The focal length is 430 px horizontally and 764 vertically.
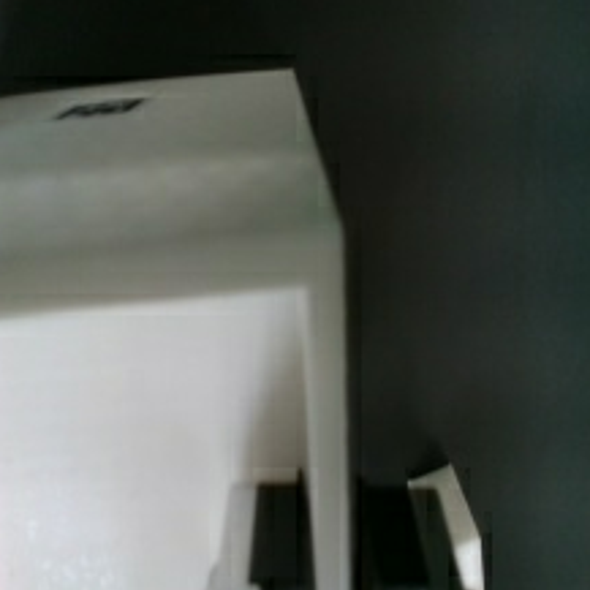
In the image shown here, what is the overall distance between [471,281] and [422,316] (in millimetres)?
22

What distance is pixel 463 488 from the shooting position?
0.203m

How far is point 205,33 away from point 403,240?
9.1cm

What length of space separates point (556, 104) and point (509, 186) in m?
0.025

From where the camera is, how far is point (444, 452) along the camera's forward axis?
19.9cm

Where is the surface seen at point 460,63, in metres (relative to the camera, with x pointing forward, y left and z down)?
(0.167, -0.065, -0.051)

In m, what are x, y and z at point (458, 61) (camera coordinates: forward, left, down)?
(0.166, -0.063, -0.051)

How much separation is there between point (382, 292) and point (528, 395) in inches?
2.98

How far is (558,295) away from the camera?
18.7cm

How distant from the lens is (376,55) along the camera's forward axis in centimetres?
16.4

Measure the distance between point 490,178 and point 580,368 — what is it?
0.070 m

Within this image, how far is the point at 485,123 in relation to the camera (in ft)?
0.562

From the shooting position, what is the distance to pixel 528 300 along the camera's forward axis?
187 mm

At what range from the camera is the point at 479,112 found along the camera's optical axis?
0.559 ft

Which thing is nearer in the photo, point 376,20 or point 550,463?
point 376,20

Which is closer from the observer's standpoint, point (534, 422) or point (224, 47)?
point (224, 47)

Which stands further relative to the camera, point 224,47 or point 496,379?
point 496,379

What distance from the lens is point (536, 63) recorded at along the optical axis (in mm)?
168

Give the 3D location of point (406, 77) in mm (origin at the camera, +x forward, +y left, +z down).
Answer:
(166, -43, -48)

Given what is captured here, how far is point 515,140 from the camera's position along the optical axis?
0.173 meters

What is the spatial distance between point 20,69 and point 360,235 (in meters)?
0.133
